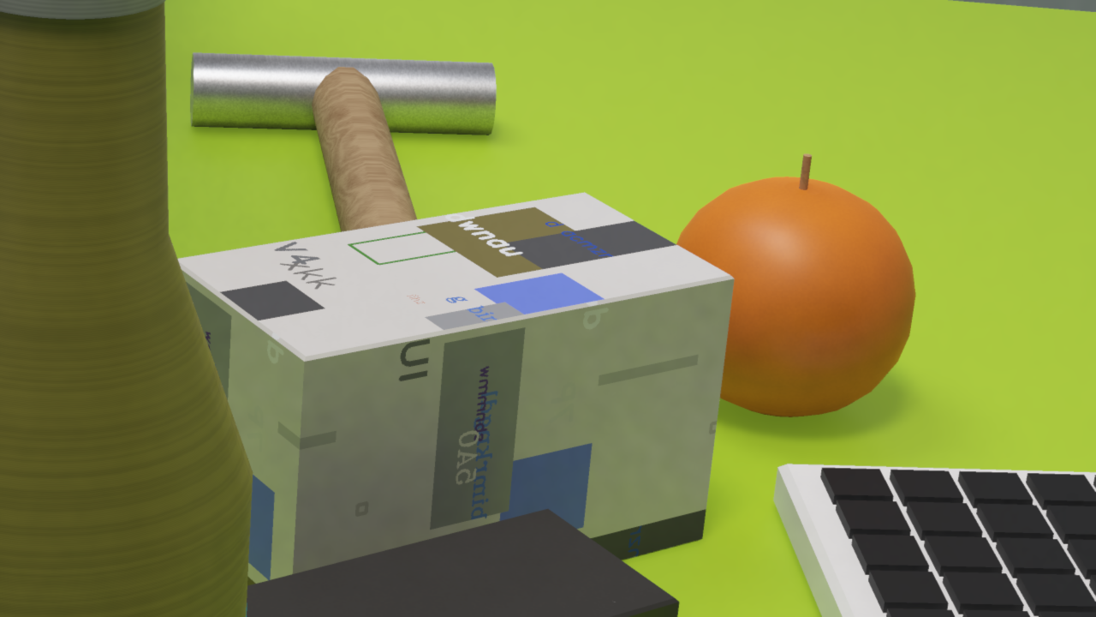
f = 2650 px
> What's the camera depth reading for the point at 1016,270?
Approximately 904 millimetres
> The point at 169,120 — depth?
Approximately 970 millimetres
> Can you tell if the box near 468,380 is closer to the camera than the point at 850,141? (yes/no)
Yes
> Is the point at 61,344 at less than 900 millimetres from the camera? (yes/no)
Yes
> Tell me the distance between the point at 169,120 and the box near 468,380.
Approximately 370 millimetres
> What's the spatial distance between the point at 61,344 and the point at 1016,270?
Approximately 579 millimetres
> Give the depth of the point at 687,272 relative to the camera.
Approximately 669 millimetres
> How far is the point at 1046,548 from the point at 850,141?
Approximately 364 millimetres
